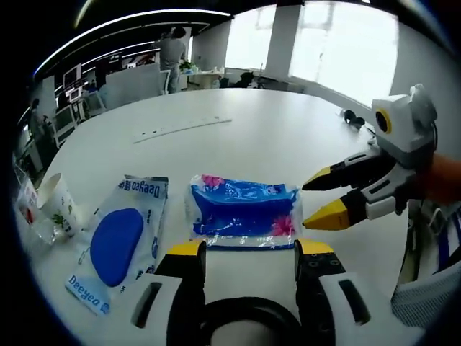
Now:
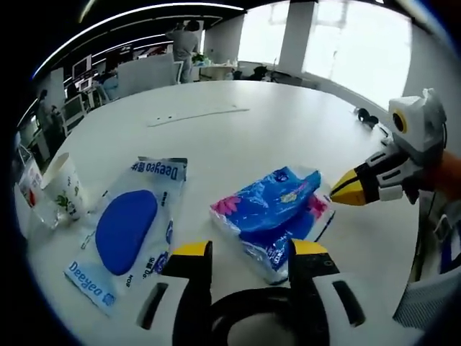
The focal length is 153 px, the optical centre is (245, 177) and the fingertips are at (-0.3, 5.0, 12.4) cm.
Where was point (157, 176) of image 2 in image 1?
[142, 195]
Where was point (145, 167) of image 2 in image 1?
[131, 186]
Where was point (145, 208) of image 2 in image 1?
[132, 225]
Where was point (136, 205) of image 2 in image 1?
[124, 222]
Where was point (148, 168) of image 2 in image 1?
[134, 186]
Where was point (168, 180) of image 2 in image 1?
[151, 198]
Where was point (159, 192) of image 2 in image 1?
[144, 210]
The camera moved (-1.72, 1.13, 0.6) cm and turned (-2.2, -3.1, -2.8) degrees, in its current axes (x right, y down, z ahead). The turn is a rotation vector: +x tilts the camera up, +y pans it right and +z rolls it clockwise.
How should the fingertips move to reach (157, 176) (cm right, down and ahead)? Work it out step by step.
Same point in image 1: (142, 195)
Lens distortion: too large to triangulate
Estimated depth ~ 18.1 cm
Right of the camera ~ -11.8 cm
Down from the camera ~ -0.1 cm
Offset = (right, down, depth) - fingertips = (-11.8, -0.1, 18.1) - (-0.3, 5.0, 12.4) = (-11.5, -5.1, 5.7) cm
Between the fingers? no
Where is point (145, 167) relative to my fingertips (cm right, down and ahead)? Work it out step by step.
Same point in image 1: (131, 186)
Lens distortion: too large to triangulate
Estimated depth ~ 18.7 cm
Right of the camera ~ -14.3 cm
Down from the camera ~ -1.5 cm
Offset = (right, down, depth) - fingertips = (-14.3, -1.5, 18.7) - (-0.3, 5.0, 12.4) = (-14.0, -6.5, 6.3) cm
Between the fingers? no
